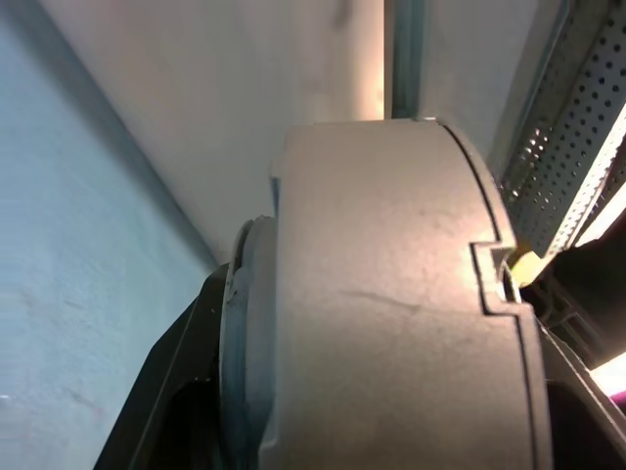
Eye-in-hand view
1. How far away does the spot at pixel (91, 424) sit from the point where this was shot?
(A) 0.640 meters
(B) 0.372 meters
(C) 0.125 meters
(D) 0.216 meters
D
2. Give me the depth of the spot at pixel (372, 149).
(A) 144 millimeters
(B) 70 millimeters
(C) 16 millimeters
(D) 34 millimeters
B
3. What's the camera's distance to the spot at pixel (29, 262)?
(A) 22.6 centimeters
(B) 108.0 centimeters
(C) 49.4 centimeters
A
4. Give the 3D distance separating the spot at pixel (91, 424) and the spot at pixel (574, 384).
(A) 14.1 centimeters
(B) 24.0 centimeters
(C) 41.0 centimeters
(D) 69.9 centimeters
B
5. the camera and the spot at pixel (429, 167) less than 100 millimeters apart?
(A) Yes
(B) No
A
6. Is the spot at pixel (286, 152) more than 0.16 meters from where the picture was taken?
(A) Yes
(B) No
B
